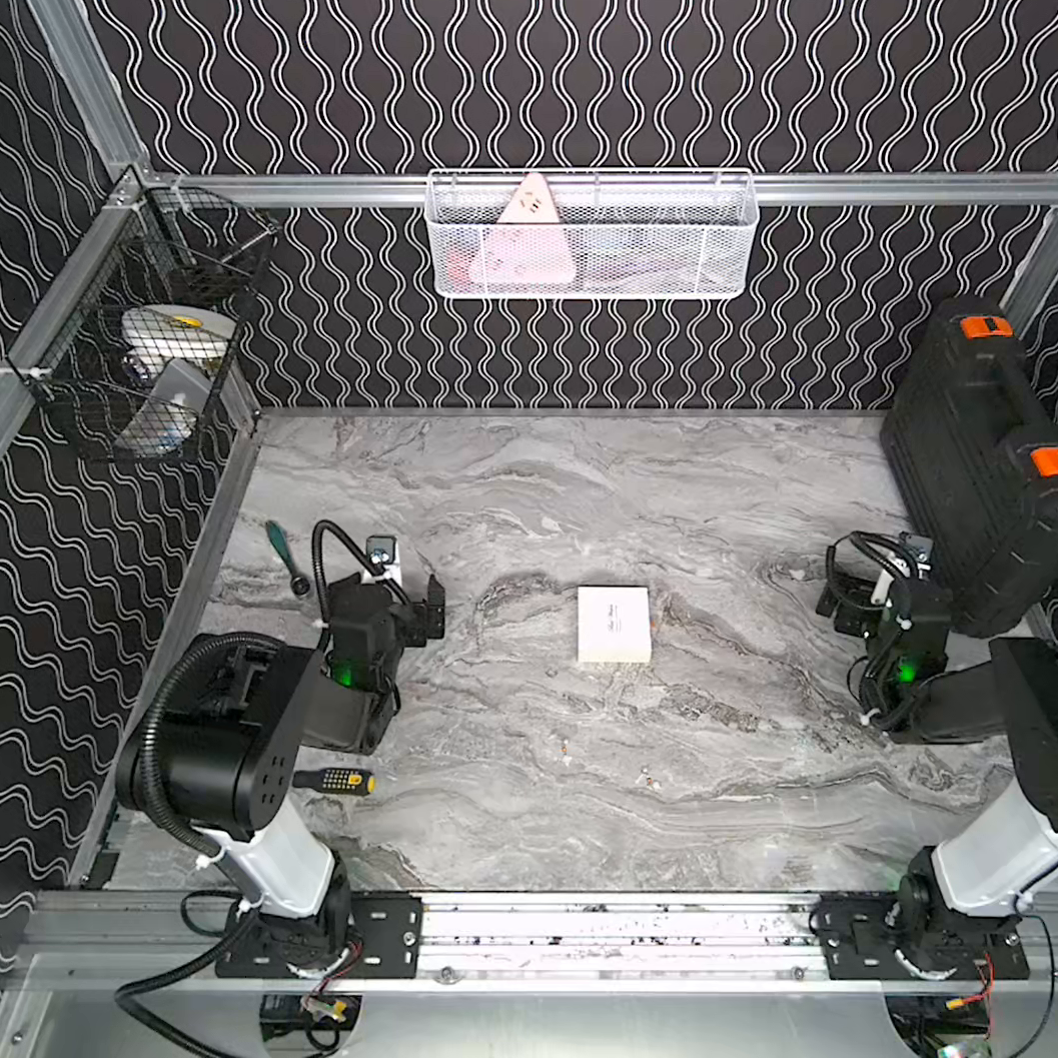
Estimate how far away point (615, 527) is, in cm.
109.4
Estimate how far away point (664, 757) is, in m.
0.880
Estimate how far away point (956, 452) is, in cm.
93.8
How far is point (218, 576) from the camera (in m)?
1.031
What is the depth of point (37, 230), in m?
0.779
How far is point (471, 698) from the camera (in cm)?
92.6
